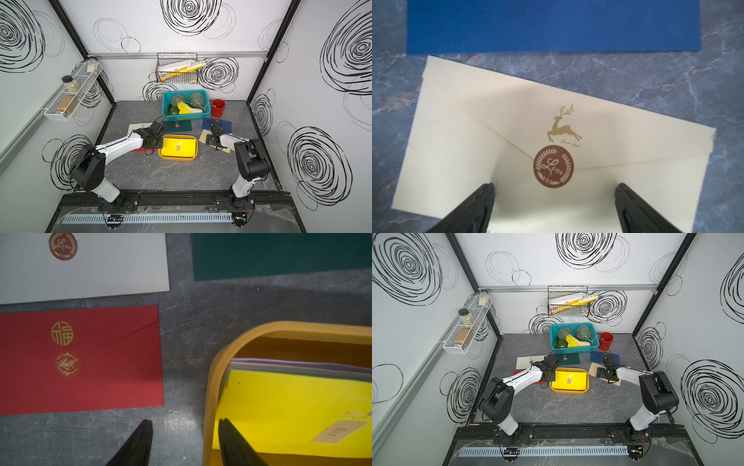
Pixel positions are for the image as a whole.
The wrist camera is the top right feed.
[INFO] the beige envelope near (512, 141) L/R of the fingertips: Left.
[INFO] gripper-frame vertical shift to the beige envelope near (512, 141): Up 0.028m.
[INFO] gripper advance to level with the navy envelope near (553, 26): 0.052m.
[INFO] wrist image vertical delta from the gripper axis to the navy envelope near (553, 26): Up 0.100m.
